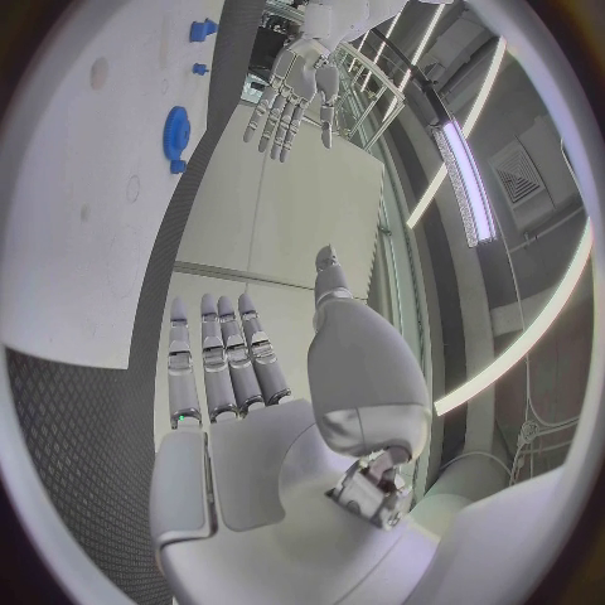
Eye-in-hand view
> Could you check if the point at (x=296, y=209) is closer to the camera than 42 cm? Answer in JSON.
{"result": false}
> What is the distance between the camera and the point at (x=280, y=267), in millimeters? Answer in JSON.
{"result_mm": 1025}
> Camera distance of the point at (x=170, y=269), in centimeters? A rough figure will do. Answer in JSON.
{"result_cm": 30}
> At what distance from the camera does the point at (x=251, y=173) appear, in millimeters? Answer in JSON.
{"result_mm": 896}
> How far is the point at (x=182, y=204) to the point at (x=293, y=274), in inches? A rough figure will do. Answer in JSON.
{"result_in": 31}
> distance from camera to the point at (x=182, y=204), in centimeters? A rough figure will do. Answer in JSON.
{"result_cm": 29}
